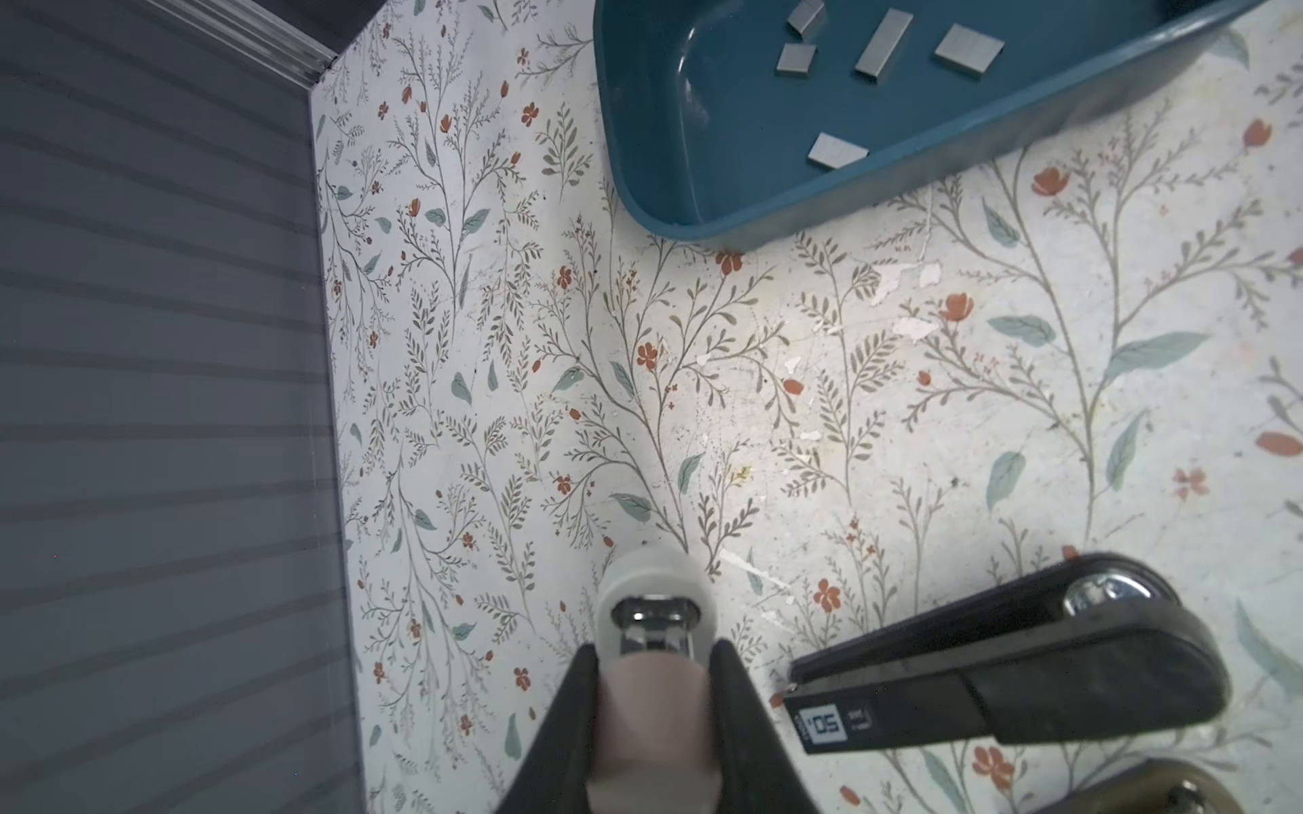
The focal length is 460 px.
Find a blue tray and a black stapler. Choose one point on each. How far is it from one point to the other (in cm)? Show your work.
Blue tray: at (712, 125), depth ≈ 26.7 cm
Black stapler: at (1074, 654), depth ≈ 14.1 cm
Gap in the image plane ≈ 24.4 cm
Depth gap = 26.7 - 14.1 = 12.6 cm
Distance = sqrt(gap in the image plane^2 + depth gap^2) = sqrt(24.4^2 + 12.6^2) = 27.5 cm
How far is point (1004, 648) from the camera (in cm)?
15.7
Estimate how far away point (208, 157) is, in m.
0.48
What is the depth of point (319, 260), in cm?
55.1
